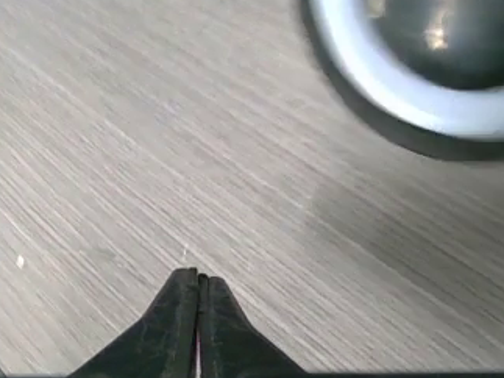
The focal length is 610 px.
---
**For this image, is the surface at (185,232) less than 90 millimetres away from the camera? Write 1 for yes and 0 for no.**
0

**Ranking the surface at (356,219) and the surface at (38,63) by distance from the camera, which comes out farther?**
The surface at (38,63).

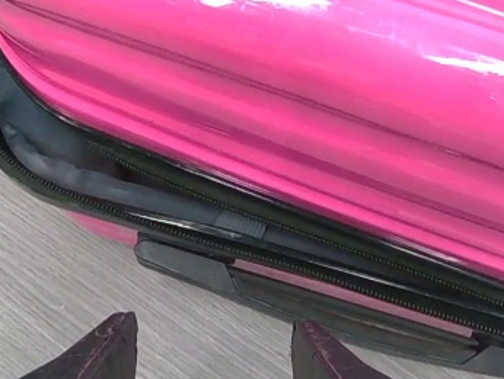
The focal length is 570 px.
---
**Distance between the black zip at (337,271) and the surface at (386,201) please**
53 millimetres.

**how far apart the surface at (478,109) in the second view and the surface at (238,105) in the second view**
66 millimetres.

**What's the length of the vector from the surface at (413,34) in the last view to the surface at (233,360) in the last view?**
237 millimetres.

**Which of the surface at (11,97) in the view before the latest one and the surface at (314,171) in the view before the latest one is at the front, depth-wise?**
The surface at (314,171) in the view before the latest one.

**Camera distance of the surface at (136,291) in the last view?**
334 millimetres.

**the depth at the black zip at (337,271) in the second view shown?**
238 millimetres.

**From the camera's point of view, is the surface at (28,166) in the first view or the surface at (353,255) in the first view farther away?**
The surface at (28,166) in the first view.

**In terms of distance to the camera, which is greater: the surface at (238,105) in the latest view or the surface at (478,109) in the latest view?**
The surface at (238,105) in the latest view.

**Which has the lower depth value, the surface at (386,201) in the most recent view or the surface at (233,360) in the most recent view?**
The surface at (386,201) in the most recent view.

